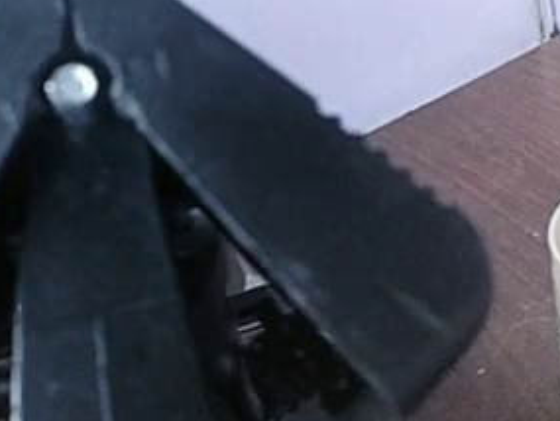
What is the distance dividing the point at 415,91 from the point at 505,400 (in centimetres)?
50.5

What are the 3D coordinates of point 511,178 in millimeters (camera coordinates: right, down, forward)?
(230, -28, 635)

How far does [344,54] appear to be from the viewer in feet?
2.603

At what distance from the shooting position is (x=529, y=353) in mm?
465

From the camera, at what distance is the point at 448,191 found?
0.647m

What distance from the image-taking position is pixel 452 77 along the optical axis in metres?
0.868

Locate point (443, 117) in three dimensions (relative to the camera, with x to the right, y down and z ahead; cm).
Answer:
(19.2, -10.5, 76.2)

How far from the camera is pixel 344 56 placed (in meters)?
0.794

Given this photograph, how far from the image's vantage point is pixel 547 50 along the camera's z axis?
0.814 meters

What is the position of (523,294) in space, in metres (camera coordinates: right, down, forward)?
(0.196, 0.069, 0.512)

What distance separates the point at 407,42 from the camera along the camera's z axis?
2.688ft

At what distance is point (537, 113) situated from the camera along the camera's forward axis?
27.92 inches

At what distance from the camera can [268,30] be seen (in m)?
0.745
